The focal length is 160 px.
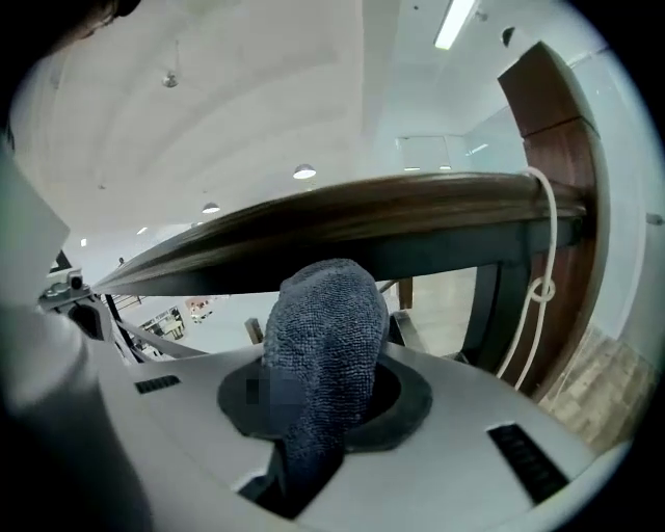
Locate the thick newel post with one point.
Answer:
[561,145]

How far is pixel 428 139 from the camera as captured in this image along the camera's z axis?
76.60 inches

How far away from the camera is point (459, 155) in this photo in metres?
1.90

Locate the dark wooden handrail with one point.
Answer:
(353,217)

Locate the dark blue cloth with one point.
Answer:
[320, 334]
